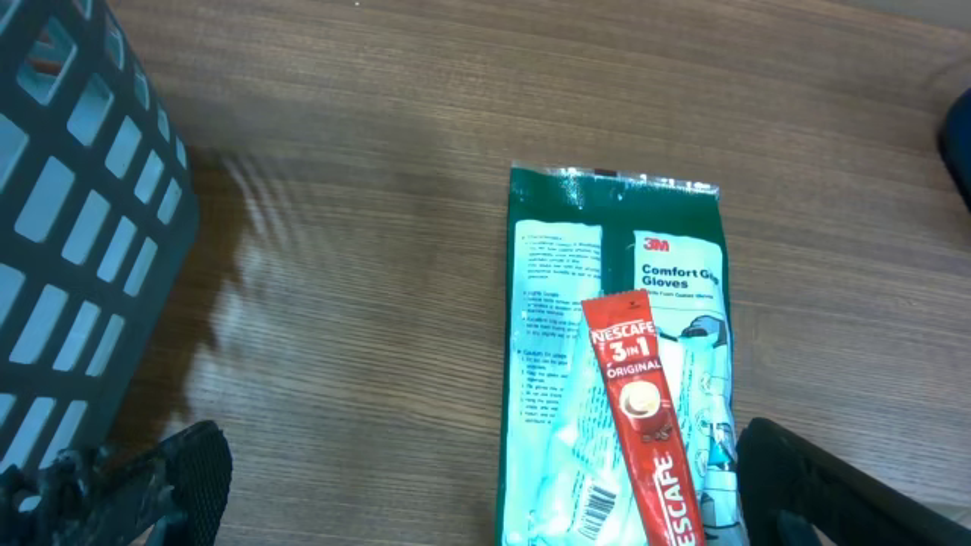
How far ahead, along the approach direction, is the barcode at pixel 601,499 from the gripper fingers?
83mm
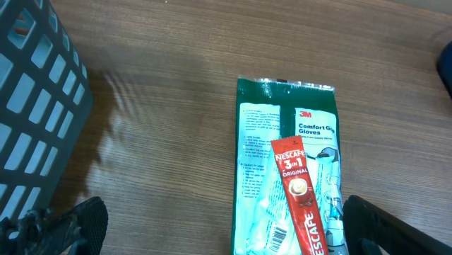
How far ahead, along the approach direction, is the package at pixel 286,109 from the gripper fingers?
202mm
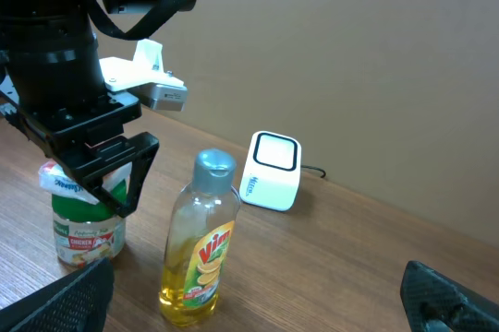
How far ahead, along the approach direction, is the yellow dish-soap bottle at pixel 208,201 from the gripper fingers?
122mm
